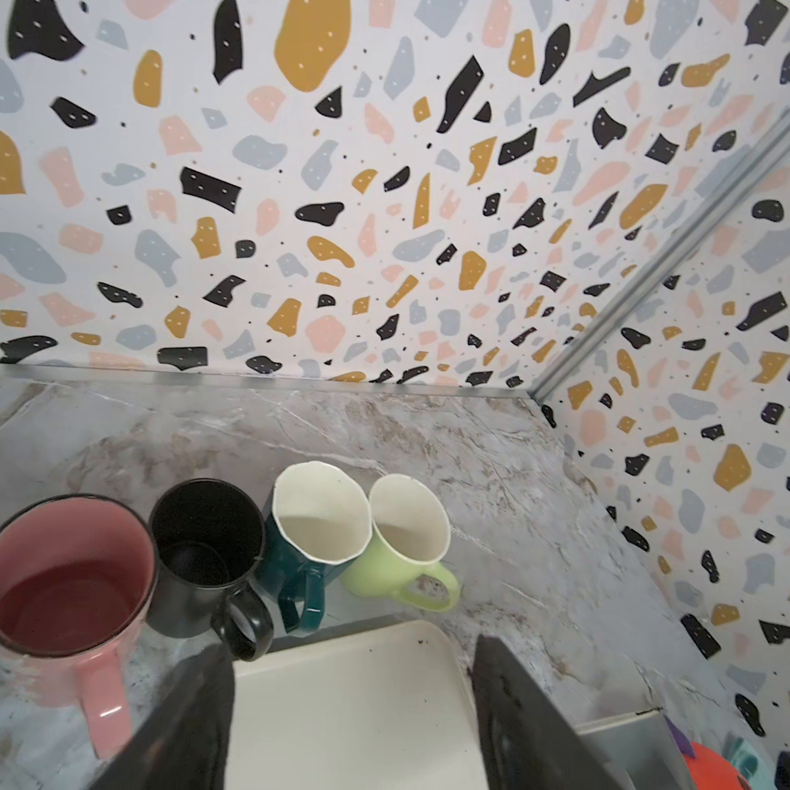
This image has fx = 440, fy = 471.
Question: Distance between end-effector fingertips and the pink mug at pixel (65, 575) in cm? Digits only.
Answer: 30.3

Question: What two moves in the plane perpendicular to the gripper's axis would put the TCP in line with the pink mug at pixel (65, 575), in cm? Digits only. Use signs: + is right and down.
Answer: (-20.1, 14.6)

